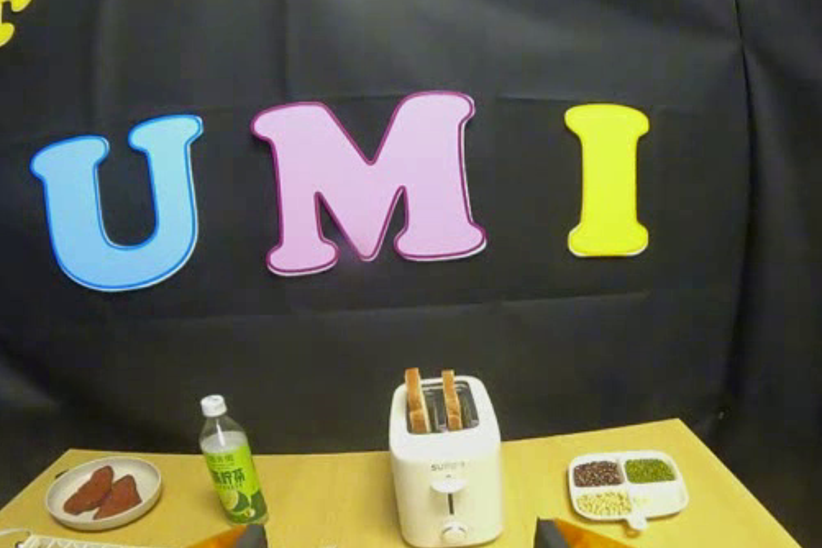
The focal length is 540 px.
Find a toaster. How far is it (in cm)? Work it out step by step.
Pixel: (445, 460)
Opposite edges: (391, 461), (501, 457)
Apparent span = √((501 - 391)² + (461 - 457)²) = 110 px
Real span ≈ 11.7 cm
Depth = focal length · real span / apparent span = 540 · 11.7 / 110 = 57.4 cm
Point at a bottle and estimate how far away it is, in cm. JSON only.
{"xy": [227, 452], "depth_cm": 61.0}
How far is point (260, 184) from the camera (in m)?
0.77
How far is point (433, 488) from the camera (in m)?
0.54
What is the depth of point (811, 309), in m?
0.77
